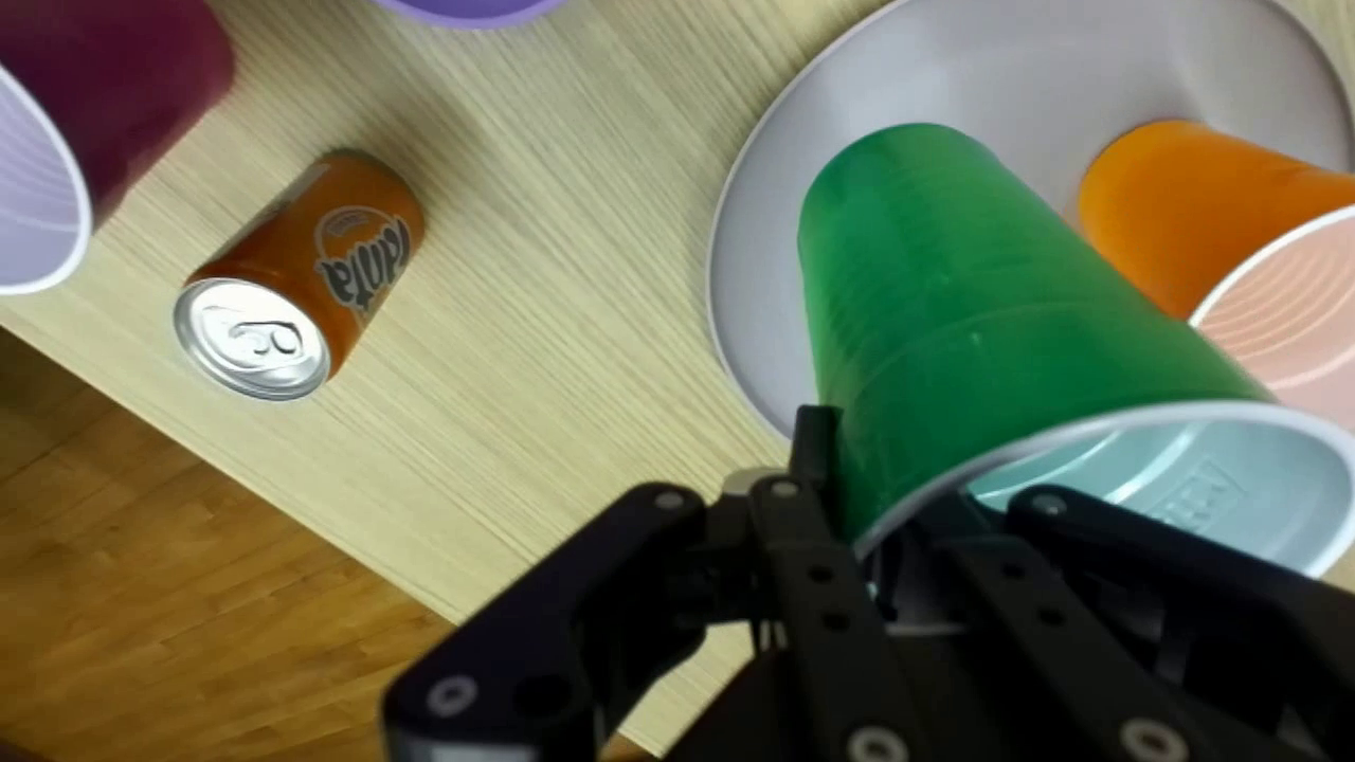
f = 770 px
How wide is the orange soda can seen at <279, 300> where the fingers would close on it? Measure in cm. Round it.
6 centimeters
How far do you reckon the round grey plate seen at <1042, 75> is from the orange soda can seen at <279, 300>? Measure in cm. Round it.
29 centimeters
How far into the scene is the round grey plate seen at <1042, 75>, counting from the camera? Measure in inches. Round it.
12 inches
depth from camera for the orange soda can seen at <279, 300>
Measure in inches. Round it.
10 inches
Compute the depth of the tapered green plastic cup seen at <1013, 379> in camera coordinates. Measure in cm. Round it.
12 centimeters
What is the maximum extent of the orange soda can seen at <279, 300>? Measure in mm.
112 millimeters
